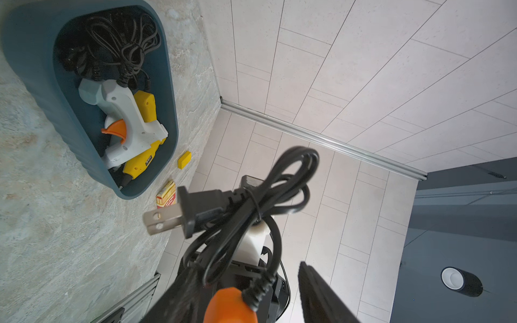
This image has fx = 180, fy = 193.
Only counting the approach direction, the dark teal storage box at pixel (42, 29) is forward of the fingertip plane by 111 millimeters.
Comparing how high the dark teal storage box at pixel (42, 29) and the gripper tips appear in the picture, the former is higher.
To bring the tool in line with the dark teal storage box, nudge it left.
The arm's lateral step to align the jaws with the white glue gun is 163 millimeters to the left.
